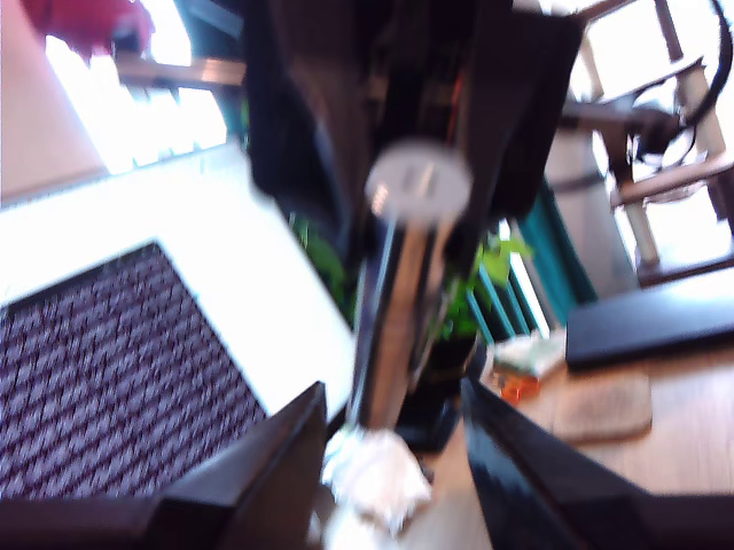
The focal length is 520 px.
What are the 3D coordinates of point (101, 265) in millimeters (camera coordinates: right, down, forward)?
(-229, -17, 430)

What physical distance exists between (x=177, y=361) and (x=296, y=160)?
1.131 feet

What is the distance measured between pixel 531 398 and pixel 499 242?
0.814ft

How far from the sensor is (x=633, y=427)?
1.690 feet

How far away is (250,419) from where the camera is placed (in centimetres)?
48.1

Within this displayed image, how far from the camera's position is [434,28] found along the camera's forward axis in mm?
146

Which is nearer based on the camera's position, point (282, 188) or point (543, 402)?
point (282, 188)

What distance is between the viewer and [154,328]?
1.449 feet

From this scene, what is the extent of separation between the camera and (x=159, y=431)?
41.9 centimetres

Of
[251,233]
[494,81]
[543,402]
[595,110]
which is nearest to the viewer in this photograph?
[494,81]

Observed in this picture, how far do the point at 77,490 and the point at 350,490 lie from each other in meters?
0.283

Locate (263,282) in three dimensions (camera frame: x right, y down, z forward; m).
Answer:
(-0.122, -0.003, 0.541)

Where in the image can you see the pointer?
(390, 322)

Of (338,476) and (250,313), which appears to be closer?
(250,313)

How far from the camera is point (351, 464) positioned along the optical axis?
0.591 metres

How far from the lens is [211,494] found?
80 mm

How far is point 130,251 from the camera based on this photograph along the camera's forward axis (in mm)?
451

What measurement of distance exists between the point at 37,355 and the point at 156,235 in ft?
0.472
